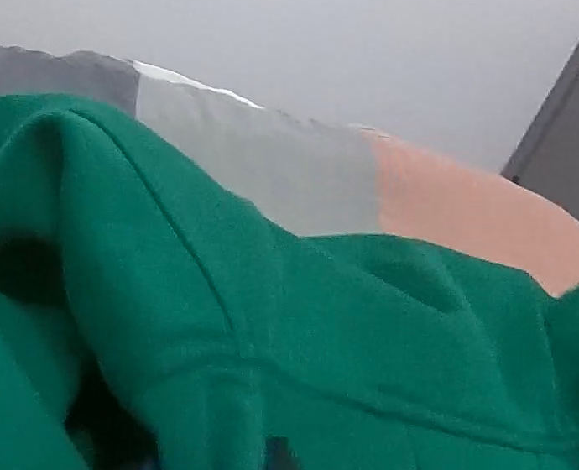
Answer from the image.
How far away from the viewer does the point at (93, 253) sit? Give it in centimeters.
12
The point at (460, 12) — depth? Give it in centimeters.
143
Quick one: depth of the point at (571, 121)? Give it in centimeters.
149
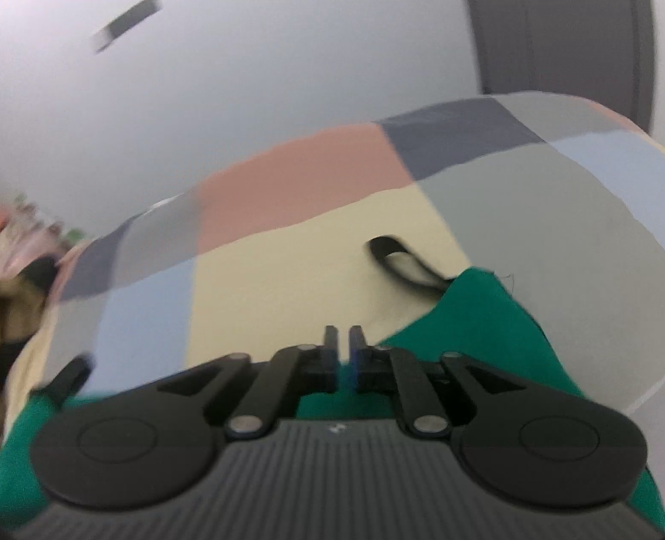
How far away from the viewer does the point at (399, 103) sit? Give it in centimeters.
124
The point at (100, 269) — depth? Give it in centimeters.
37
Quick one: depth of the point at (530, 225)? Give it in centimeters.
20
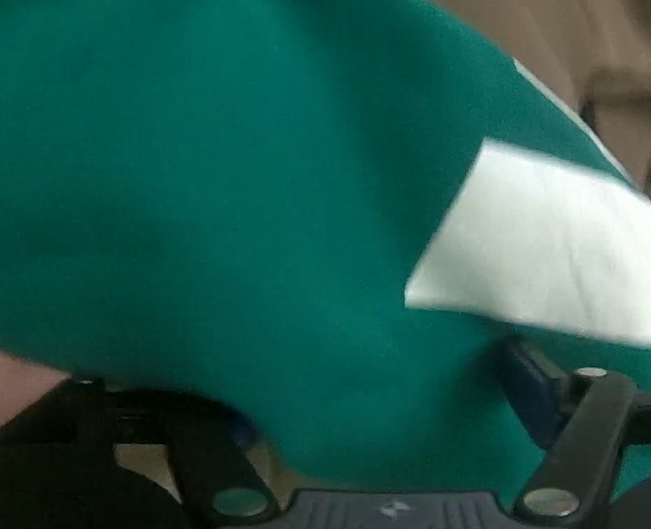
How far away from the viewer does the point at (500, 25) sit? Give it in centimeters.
17
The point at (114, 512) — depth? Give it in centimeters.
6
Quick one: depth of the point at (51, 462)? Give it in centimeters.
7
